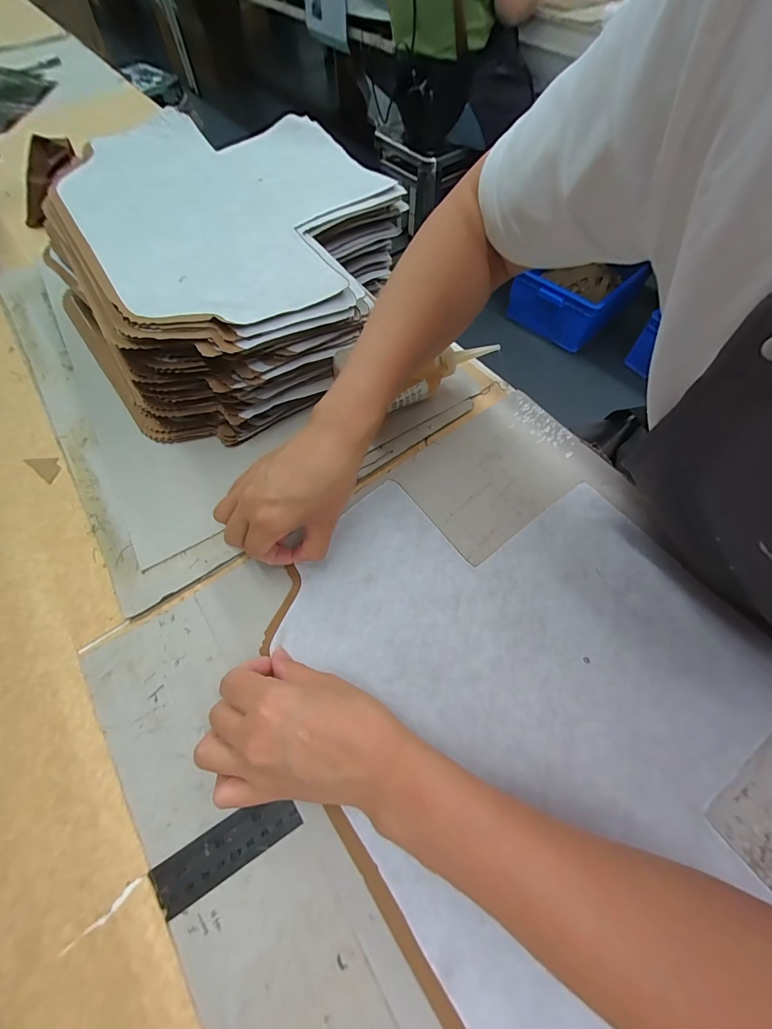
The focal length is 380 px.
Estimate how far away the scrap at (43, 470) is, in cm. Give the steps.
Edge pixels: (26, 465), (60, 465)
Physical size ≈ 3.4 cm
Size in the image = 60 - 26 = 34 px
Depth = focal length · physical size / size in the image = 380 · 3.4 / 34 = 38.0 cm
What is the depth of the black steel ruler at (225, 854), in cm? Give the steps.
Edge pixels: (157, 898), (294, 803)
Physical size ≈ 10.6 cm
Size in the image = √((294 - 157)² + (898 - 803)²) = 167 px
Depth = focal length · physical size / size in the image = 380 · 10.6 / 167 = 24.1 cm
